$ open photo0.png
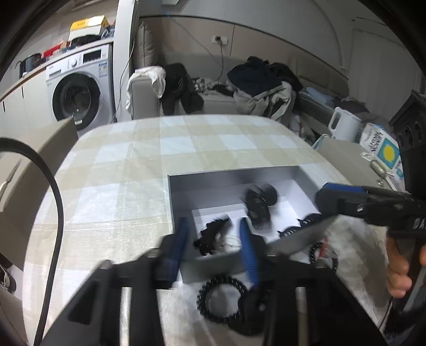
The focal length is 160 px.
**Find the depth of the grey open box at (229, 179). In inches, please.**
7.7

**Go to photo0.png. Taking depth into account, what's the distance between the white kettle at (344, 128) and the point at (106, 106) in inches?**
63.2

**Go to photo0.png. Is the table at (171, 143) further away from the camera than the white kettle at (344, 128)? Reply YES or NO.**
NO

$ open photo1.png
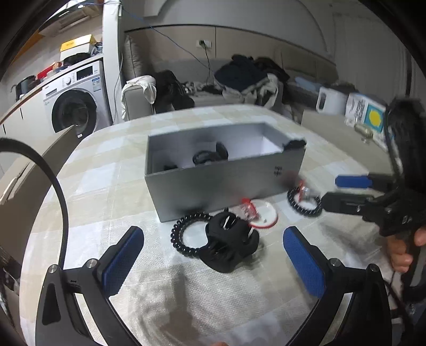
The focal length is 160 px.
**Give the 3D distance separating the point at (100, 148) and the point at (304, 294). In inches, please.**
18.5

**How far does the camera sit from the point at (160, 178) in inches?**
5.5

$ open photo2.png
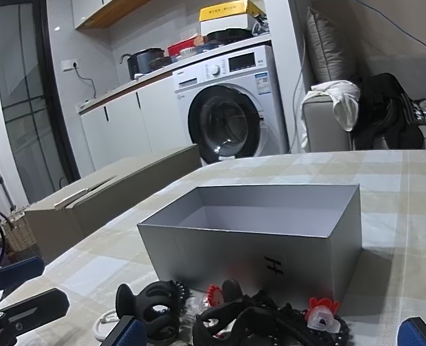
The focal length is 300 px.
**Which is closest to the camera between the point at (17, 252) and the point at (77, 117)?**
point at (17, 252)

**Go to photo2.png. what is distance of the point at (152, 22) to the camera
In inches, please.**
94.0

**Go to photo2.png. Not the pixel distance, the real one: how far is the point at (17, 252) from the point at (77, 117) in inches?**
64.0

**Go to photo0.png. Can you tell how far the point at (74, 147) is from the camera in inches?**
12.3

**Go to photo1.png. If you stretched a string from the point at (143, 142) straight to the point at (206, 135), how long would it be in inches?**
7.3

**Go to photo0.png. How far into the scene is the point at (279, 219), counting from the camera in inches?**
8.6

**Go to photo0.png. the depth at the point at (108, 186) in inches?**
9.1

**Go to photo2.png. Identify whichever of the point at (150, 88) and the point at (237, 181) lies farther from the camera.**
point at (150, 88)

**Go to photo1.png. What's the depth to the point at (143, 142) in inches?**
13.4

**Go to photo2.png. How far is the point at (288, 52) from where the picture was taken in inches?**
54.0

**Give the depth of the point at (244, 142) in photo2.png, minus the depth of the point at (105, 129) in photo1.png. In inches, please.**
44.8

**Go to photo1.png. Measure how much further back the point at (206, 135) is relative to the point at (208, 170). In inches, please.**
3.2

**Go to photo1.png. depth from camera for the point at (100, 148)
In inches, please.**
13.2

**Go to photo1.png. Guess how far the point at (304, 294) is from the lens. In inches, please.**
4.1

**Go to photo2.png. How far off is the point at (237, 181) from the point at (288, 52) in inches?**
42.1

